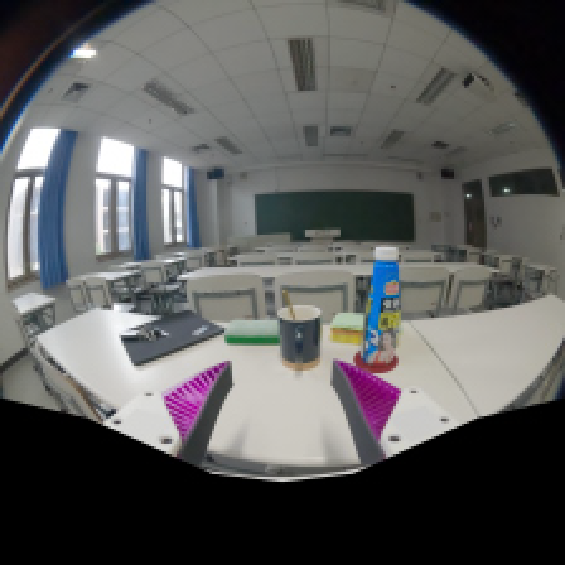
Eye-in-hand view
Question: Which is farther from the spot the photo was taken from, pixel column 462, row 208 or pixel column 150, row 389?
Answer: pixel column 462, row 208

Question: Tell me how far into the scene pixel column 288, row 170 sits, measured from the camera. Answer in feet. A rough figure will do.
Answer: 19 ft

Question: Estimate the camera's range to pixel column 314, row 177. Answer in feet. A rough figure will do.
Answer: 19 ft

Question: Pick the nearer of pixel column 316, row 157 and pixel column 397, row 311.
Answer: pixel column 397, row 311

